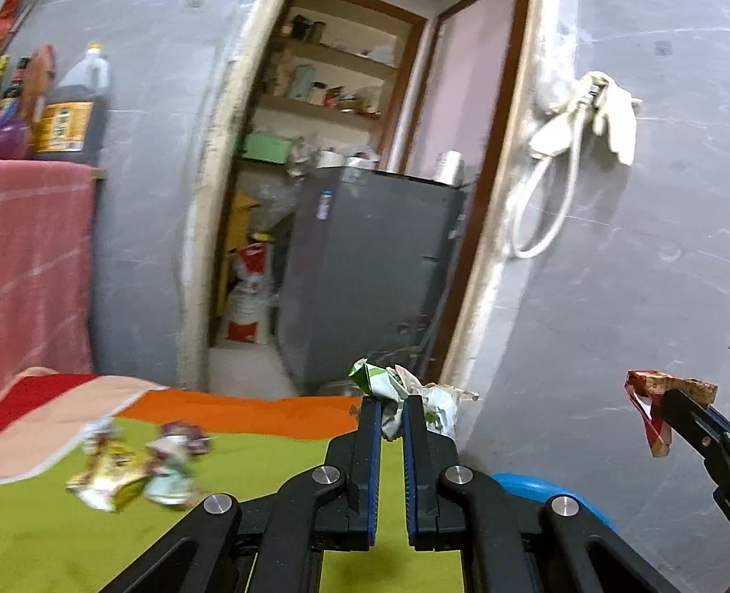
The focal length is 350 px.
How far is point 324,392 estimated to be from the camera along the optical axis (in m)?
1.111

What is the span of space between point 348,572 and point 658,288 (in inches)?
28.95

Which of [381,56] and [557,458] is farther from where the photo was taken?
[381,56]

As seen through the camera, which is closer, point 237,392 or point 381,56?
point 237,392

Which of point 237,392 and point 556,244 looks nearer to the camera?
point 556,244

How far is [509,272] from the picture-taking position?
887mm

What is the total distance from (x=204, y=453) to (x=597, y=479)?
787 millimetres

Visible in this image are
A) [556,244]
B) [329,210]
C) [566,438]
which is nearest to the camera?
[566,438]

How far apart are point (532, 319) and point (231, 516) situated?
0.942 metres

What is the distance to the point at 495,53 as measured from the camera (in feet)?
3.677

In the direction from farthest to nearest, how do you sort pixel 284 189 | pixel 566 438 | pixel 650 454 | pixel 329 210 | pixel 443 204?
pixel 284 189 → pixel 443 204 → pixel 329 210 → pixel 566 438 → pixel 650 454

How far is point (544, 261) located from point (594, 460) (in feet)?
1.749

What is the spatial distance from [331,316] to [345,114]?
129.7 centimetres

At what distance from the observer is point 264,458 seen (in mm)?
278

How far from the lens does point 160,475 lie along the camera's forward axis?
0.221 metres

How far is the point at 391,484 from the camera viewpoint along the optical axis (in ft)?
0.878

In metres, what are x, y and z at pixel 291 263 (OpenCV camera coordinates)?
(-0.309, -0.142, 1.440)

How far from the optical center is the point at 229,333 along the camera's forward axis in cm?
157.5

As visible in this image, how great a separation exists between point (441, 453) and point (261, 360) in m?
1.494

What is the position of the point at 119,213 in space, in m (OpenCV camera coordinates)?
(-0.482, -0.168, 0.545)

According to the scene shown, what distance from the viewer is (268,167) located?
167.8 cm

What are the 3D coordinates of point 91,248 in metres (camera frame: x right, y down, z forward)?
(-0.554, -0.105, 0.536)

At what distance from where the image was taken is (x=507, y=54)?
814 mm
